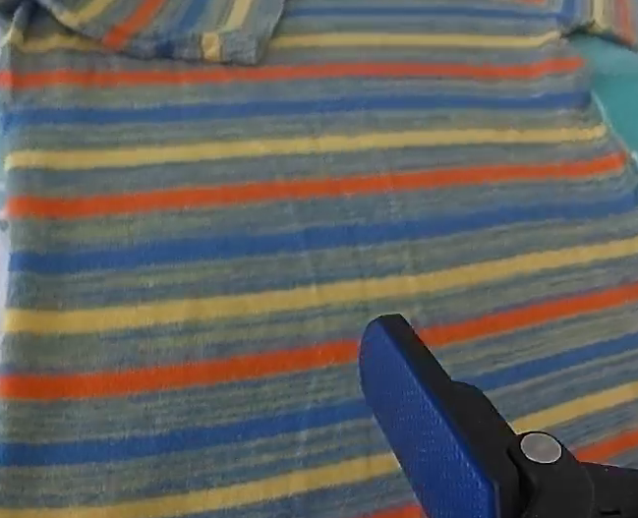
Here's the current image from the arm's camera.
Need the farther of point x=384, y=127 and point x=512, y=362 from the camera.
Point x=384, y=127

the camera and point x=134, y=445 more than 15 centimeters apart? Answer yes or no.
Yes

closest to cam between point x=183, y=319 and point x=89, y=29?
Point x=183, y=319

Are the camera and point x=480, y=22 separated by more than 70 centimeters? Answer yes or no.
No

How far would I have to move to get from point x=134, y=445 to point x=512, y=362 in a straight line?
17 centimeters

